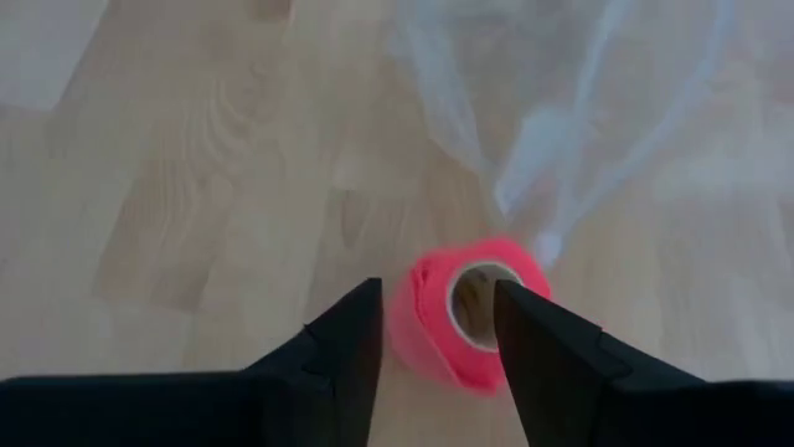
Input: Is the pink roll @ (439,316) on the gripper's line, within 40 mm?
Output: Yes.
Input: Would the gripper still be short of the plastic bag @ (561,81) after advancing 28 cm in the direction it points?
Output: No.
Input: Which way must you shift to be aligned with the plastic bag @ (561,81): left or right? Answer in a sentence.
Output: The plastic bag @ (561,81) is positioned to the gripper's right.
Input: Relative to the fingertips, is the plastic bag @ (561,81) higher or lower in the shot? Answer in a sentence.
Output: The plastic bag @ (561,81) is higher in the shot.
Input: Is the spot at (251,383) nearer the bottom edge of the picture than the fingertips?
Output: Yes.
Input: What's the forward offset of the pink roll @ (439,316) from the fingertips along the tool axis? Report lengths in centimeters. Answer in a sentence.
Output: Only counting the approach direction, the pink roll @ (439,316) is forward of the fingertip plane by 1.4 cm.
